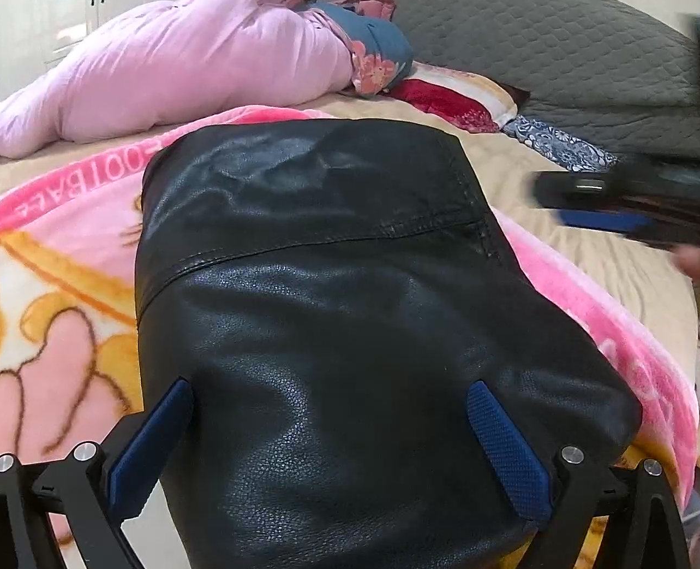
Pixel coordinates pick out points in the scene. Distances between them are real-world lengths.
point-to-point distance the spot at pixel (x=166, y=187)–the spot at pixel (x=534, y=436)	22.3 centimeters
the spot at pixel (x=492, y=460) range from camera	8.6 centimeters
3D distance between the spot at pixel (x=190, y=330) and the spot at pixel (x=72, y=327)	16.2 centimeters
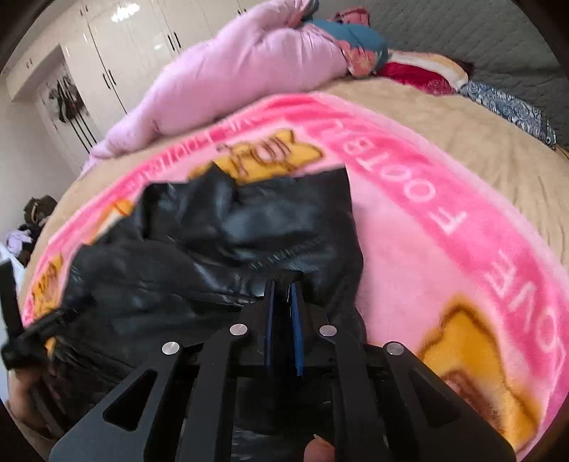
point-to-point distance the spot at pixel (x=145, y=177)–the spot at pixel (x=241, y=369)	48.3 centimeters
the spot at pixel (x=241, y=369) range from camera	6.3 centimeters
3D distance between the spot at pixel (x=209, y=302) and the spot at pixel (x=249, y=354)	9.4 centimeters
